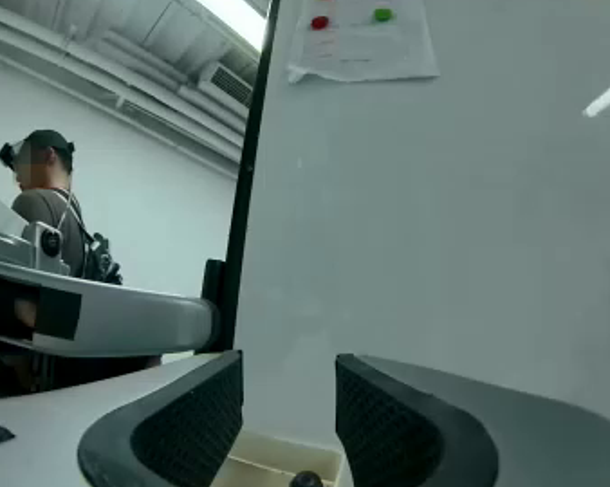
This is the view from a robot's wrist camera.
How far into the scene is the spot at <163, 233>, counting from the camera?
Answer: Approx. 2098 mm
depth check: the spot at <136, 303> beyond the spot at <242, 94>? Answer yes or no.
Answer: No
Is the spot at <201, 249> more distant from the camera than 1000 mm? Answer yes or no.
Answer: Yes
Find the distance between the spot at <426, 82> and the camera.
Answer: Approx. 289 mm
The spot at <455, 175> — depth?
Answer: Approx. 254 mm
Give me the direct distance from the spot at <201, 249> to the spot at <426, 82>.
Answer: Approx. 2345 mm
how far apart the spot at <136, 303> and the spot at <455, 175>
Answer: Approx. 285 mm
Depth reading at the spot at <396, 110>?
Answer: Approx. 289 mm
